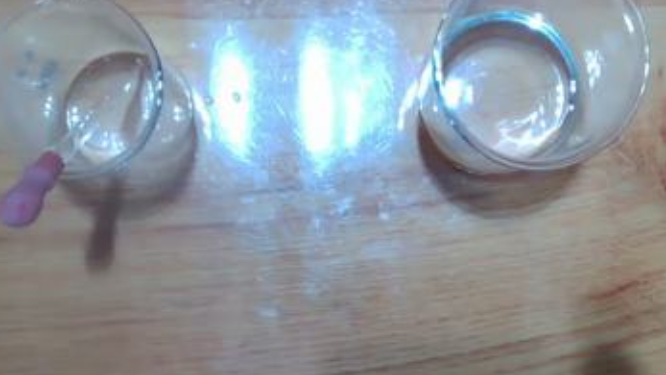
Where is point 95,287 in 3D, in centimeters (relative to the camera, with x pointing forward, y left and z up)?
(42.4, 11.7, -4.9)

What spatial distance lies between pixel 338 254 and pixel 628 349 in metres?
0.15

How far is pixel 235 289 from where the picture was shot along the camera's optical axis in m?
0.42

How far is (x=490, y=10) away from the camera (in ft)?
1.28

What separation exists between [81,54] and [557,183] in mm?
240

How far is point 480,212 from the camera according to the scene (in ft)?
1.40

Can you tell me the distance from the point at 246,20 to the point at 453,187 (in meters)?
0.13

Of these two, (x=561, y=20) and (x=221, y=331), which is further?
(x=221, y=331)

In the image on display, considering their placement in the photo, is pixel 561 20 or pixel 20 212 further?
pixel 561 20

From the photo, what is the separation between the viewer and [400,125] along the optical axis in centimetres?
42.7

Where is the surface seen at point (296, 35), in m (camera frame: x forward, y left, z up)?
(0.429, 0.018, 0.074)

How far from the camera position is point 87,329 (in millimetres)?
424

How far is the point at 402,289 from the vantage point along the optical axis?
0.42 m

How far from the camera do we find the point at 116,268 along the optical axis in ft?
1.39

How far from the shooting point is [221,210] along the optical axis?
42.6 cm

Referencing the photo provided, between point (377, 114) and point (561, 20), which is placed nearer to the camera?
point (561, 20)

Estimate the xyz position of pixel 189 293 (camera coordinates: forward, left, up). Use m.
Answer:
(0.424, 0.071, -0.052)

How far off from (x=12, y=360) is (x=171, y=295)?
8.5cm

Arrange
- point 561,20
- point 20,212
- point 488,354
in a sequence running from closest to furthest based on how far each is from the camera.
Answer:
point 20,212 → point 561,20 → point 488,354

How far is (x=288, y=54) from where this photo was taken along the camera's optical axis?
429mm

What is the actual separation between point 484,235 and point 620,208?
6.7 cm

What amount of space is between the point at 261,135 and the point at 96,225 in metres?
0.09

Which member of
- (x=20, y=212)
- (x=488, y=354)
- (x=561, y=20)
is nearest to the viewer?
(x=20, y=212)
